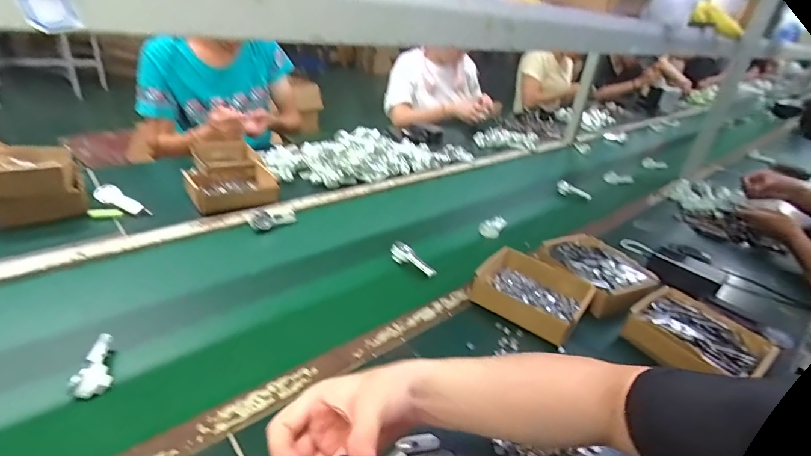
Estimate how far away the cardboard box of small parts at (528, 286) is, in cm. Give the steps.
Opposite edges: (477, 267), (579, 320)
True span ≈ 19.5 cm
Apparent span = √((579 − 477)² + (320 − 267)²) = 115 px
Focal length ≈ 410 px
Distance = focal length × true span ÷ apparent span = 410 × 19.5 ÷ 115 = 69.5 cm
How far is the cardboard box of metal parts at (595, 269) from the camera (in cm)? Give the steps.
Opposite edges: (554, 238), (626, 311)
True span ≈ 19.3 cm
Apparent span = √((626 − 554)² + (311 − 238)²) = 103 px
Distance = focal length × true span ÷ apparent span = 410 × 19.3 ÷ 103 = 76.8 cm
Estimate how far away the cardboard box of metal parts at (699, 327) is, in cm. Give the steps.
Opposite edges: (630, 307), (762, 376)
True span ≈ 23.4 cm
Apparent span = √((762 − 630)² + (376 − 307)²) = 149 px
Distance = focal length × true span ÷ apparent span = 410 × 23.4 ÷ 149 = 64.4 cm
